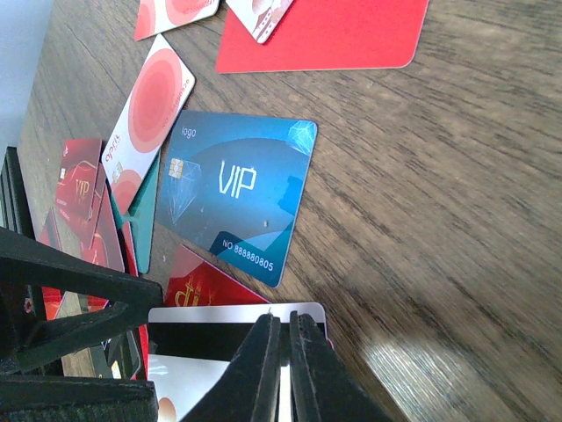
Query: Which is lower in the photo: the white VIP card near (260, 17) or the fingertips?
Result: the fingertips
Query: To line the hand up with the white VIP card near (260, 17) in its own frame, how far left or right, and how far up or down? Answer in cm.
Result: left by 0.9 centimetres, up by 8.3 centimetres
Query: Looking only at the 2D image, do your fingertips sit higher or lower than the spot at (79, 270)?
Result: lower
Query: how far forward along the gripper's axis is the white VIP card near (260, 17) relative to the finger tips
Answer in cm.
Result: 7.0 centimetres
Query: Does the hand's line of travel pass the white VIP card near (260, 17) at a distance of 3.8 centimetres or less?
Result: no
